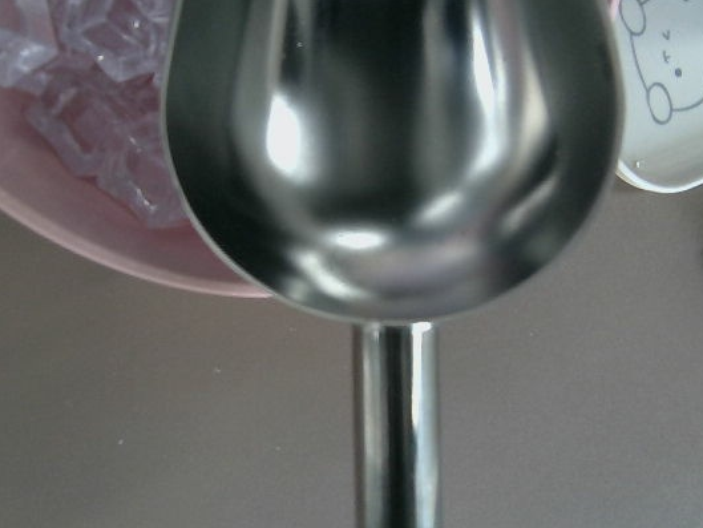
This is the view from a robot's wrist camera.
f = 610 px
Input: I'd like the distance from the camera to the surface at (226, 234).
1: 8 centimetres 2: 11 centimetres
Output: 2
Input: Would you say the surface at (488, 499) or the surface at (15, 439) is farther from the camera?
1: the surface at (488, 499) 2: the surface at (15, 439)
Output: 1
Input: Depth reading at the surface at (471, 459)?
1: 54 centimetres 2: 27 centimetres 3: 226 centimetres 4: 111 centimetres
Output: 2
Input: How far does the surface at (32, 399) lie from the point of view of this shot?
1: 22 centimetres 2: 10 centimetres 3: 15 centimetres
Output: 1
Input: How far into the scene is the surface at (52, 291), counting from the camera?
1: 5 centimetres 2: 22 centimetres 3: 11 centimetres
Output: 2
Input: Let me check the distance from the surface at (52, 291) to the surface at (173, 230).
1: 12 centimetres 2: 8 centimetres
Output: 2
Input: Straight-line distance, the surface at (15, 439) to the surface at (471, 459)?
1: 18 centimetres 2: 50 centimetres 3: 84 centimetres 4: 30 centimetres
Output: 1
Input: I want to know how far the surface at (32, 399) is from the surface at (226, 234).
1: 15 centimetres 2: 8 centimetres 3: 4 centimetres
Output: 1
